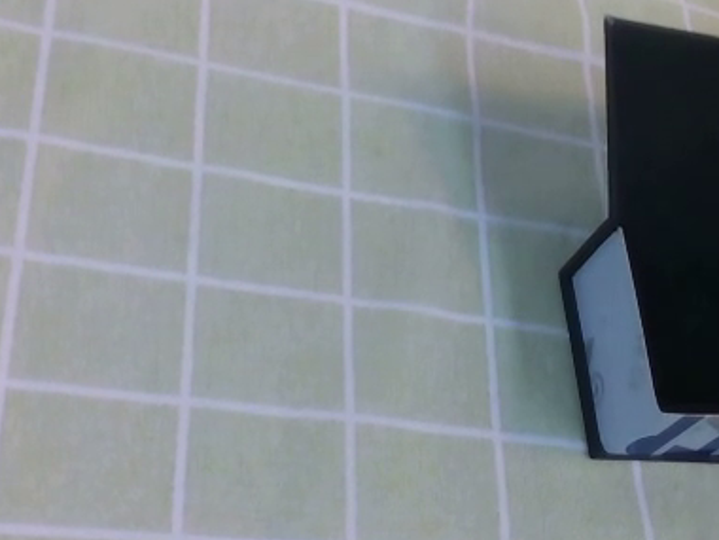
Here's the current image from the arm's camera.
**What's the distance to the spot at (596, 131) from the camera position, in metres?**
0.417 m

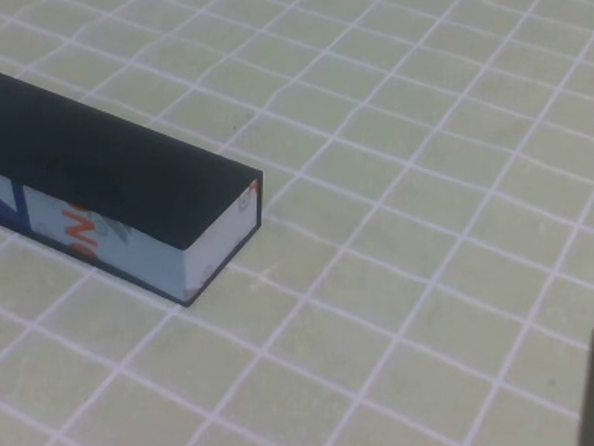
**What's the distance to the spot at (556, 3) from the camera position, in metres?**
0.665 m

